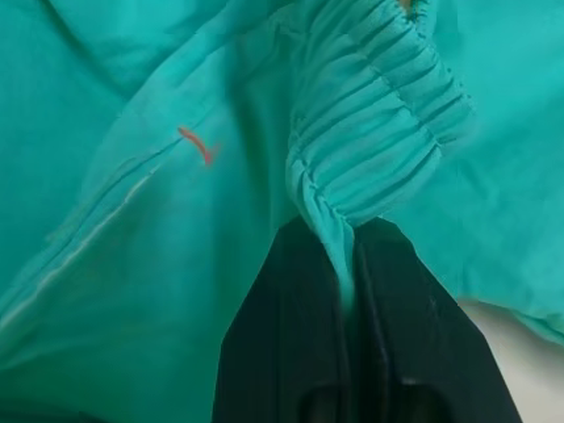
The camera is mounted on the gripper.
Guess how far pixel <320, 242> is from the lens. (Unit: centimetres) around 7.2 centimetres
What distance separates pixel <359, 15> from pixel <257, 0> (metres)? around 0.049 metres
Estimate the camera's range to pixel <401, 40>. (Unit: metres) around 0.071 metres
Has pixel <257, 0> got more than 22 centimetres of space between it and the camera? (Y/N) N
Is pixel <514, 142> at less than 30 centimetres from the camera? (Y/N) Y
